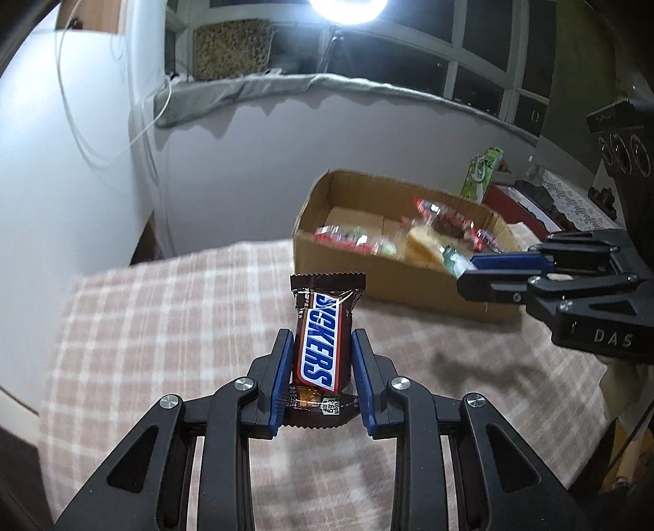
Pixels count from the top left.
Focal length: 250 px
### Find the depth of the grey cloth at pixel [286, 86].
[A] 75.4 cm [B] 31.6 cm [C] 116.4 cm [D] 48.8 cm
D

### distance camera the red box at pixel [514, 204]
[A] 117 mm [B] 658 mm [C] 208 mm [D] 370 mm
B

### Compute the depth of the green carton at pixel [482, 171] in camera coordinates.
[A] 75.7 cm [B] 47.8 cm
A

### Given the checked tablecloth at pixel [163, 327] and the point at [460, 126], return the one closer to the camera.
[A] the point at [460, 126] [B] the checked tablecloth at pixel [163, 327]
B

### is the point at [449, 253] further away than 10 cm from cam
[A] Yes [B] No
A

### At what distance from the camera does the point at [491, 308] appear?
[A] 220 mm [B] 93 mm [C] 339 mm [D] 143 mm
A

